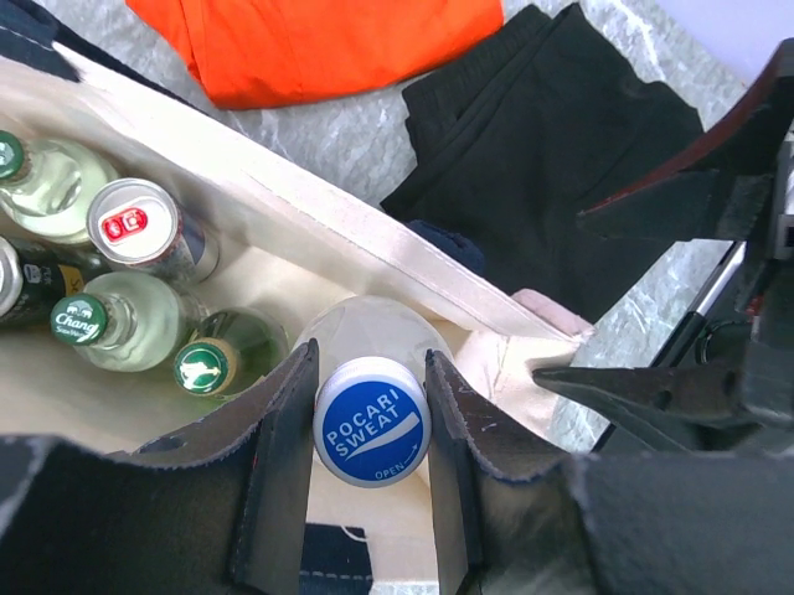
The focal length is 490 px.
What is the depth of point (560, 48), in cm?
44.1
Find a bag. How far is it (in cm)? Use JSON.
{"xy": [158, 143], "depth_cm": 23.3}
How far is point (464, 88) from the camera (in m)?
0.429
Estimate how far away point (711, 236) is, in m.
0.234
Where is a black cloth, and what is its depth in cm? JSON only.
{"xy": [541, 123], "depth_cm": 43.9}
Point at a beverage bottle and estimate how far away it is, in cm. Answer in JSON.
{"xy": [51, 176], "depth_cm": 27.2}
